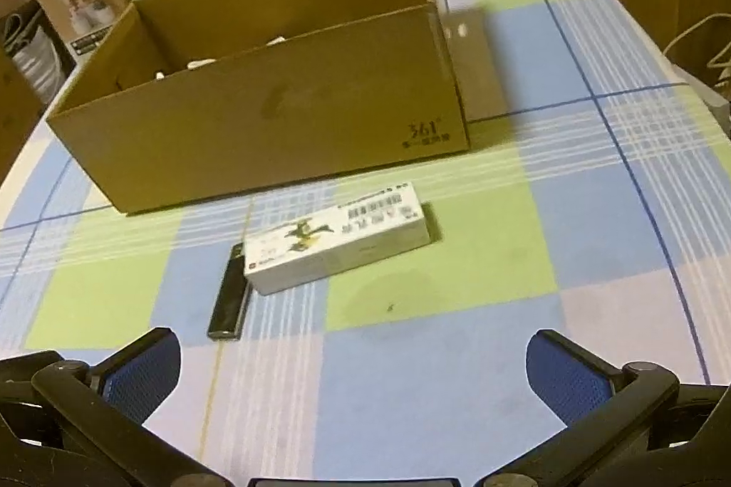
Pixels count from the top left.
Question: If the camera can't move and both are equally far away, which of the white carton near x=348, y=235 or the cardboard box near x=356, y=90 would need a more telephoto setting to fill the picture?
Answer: the white carton

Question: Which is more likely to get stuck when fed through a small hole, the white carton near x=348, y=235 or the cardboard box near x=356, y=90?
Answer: the cardboard box

